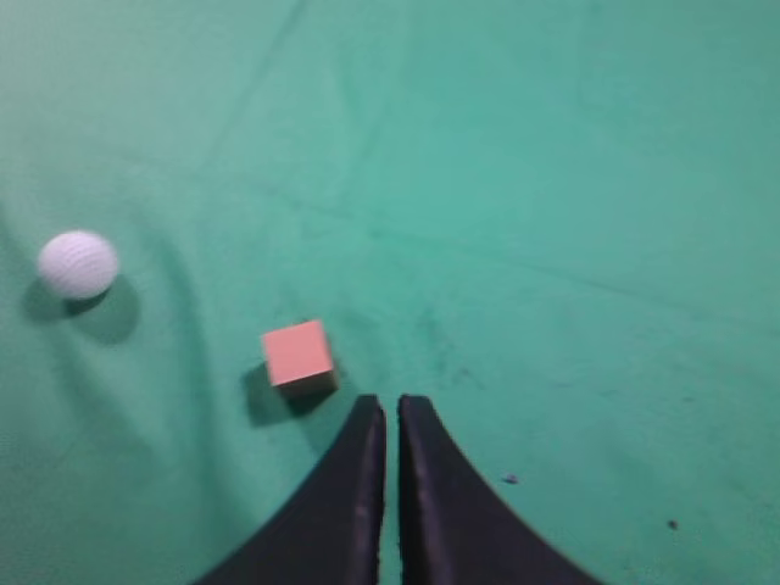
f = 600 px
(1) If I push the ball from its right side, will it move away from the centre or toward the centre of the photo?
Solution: Away from the centre
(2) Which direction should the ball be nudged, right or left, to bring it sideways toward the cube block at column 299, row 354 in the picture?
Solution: Right
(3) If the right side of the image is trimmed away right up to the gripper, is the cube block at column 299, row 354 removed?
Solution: No
